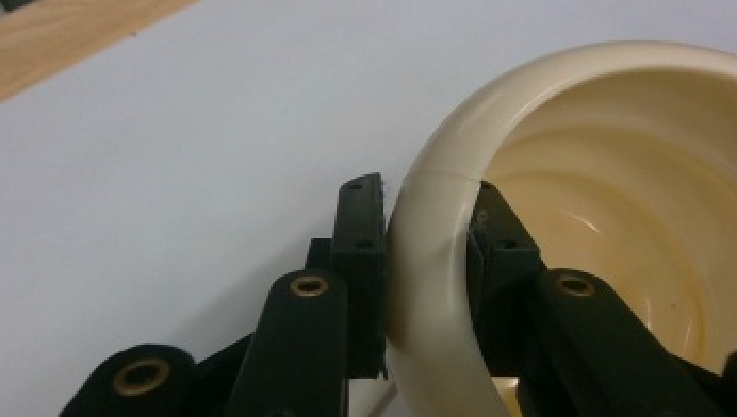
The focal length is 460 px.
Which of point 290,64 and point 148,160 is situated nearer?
point 148,160

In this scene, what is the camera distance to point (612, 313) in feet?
0.209

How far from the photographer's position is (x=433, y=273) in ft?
0.247

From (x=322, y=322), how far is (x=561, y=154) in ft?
0.308

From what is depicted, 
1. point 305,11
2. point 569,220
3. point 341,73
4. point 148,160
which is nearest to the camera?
point 569,220

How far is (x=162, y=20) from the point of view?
28.0 centimetres

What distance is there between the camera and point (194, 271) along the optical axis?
20.6 cm

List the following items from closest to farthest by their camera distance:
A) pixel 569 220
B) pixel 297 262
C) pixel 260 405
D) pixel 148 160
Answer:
pixel 260 405 → pixel 569 220 → pixel 297 262 → pixel 148 160

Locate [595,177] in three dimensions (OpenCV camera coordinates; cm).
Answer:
(6.5, -0.9, 13.3)

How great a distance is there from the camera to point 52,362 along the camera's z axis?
0.610ft

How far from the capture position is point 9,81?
276mm

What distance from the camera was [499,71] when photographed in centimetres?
27.0

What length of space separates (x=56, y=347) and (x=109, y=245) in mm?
46

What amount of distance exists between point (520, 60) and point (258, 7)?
16.5cm

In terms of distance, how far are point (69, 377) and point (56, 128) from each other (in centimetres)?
13.0

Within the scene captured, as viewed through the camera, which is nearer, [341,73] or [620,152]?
[620,152]

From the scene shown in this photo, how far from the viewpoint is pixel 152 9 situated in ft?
1.022

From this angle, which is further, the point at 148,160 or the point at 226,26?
the point at 226,26

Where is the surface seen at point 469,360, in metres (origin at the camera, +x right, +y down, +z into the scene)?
(0.015, 0.023, 0.071)

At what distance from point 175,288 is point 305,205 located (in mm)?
68

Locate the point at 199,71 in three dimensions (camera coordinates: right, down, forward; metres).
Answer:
(-0.096, -0.078, 0.262)

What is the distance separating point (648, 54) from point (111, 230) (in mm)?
218

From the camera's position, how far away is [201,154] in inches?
9.26
